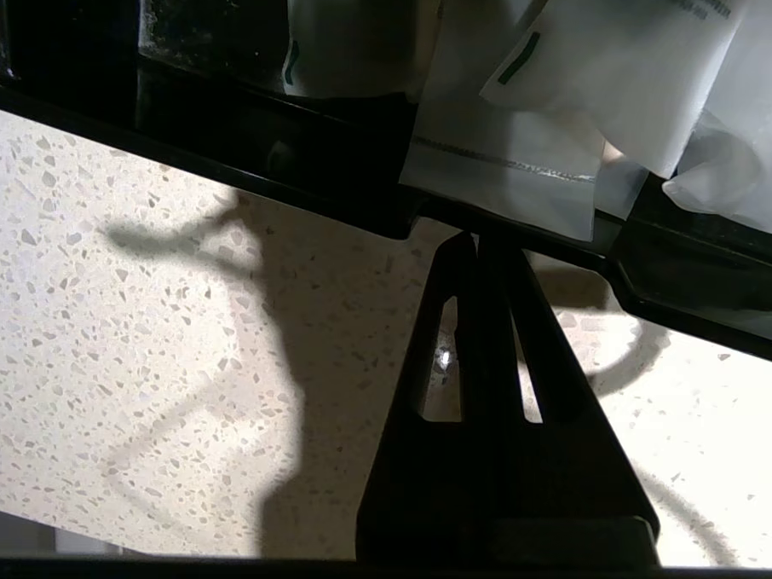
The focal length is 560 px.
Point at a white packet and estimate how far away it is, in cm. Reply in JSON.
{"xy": [360, 6], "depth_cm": 12.3}
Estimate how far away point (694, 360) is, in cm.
17.4
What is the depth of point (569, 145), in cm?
12.7
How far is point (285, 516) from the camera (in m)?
0.228
